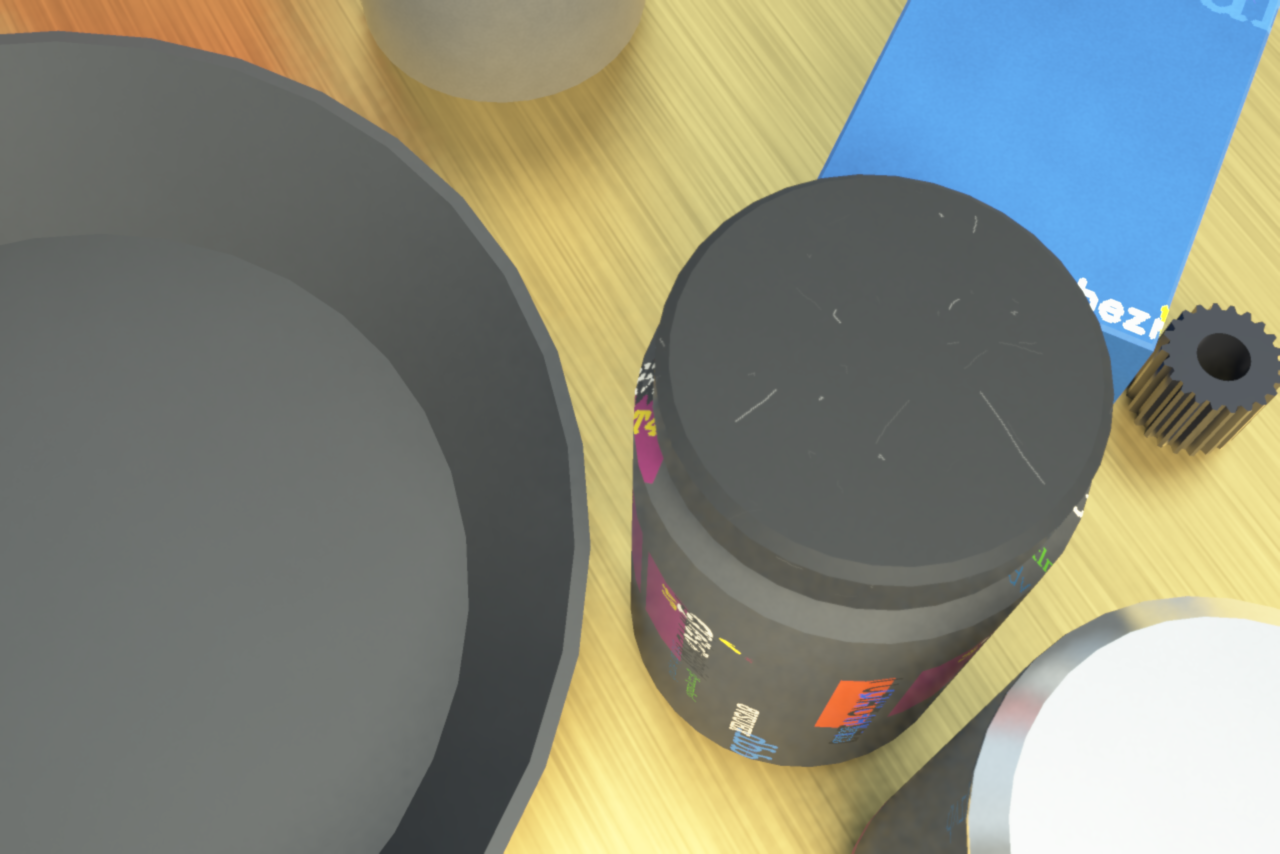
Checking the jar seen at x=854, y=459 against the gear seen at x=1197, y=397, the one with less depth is the jar.
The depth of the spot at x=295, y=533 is 30.7 cm.
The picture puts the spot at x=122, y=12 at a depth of 37.0 cm.
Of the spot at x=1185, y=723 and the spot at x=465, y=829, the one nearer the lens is the spot at x=1185, y=723.
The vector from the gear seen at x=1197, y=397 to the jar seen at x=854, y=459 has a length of 14.4 cm.
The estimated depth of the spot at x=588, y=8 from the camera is 33.9 cm.
